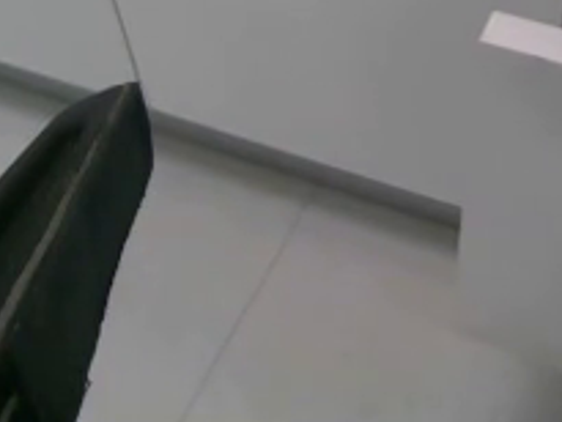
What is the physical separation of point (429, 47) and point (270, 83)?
172 millimetres

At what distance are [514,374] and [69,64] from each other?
52.1cm

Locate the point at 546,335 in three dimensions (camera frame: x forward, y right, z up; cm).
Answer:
(44.1, 13.1, -6.2)

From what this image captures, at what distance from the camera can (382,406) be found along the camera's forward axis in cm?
81.5

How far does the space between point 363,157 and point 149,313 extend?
0.850ft

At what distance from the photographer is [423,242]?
0.903m

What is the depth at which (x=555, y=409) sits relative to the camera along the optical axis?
78.9cm

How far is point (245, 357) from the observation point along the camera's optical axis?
859 mm

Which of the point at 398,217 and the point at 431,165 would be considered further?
the point at 398,217

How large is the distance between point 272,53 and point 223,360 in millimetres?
291

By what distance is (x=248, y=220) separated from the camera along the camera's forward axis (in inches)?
37.21

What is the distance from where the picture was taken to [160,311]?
900 mm

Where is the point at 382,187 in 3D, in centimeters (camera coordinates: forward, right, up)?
(92.1, 10.2, 2.5)

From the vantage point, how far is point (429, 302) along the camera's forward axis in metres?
0.866

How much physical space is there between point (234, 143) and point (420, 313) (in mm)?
280

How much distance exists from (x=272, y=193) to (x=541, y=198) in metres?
0.610

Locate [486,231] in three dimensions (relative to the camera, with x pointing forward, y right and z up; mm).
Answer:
(396, 91, -9)

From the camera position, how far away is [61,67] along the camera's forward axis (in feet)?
3.047

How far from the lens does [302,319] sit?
873 millimetres
